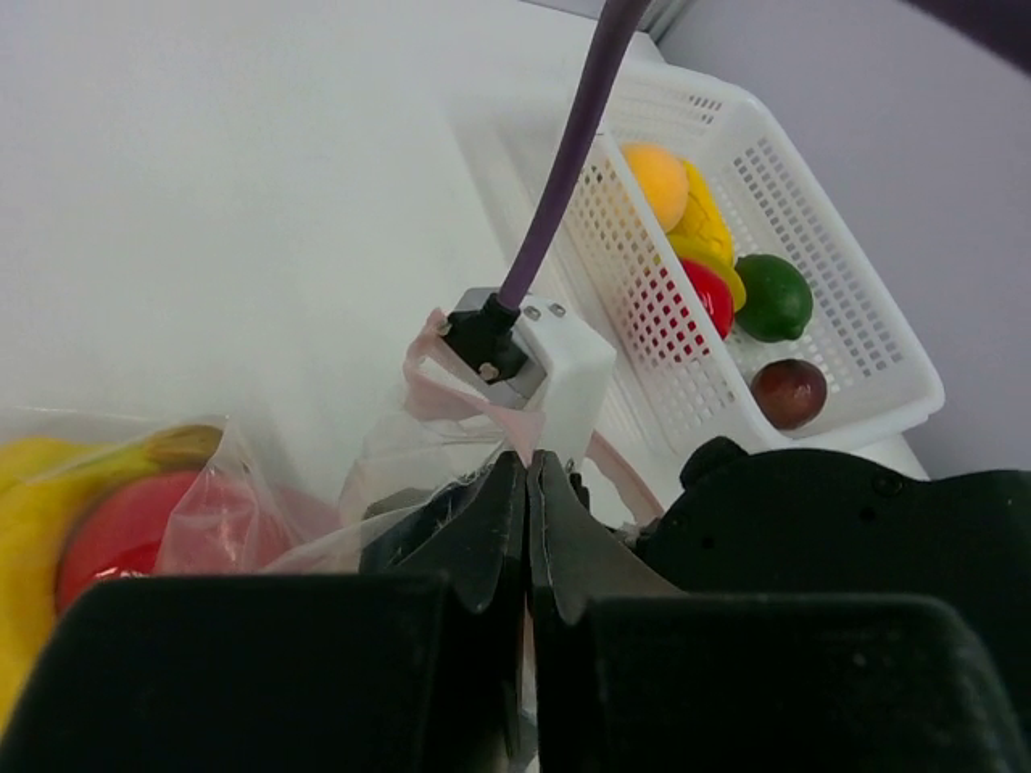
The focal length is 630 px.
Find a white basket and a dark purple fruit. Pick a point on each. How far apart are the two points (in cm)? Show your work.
White basket: at (886, 390), depth ≈ 52.8 cm
Dark purple fruit: at (790, 387), depth ≈ 50.3 cm
Difference across the image ≈ 9.4 cm
Depth difference = 52.8 - 50.3 = 2.5 cm
Straight-line distance = √(difference across the image² + depth difference²) = √(9.4² + 2.5²) = 9.7 cm
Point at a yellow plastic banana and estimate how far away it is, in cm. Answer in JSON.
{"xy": [41, 508], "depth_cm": 25.4}
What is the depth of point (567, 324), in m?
0.199
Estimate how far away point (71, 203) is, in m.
0.337
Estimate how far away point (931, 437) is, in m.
0.682
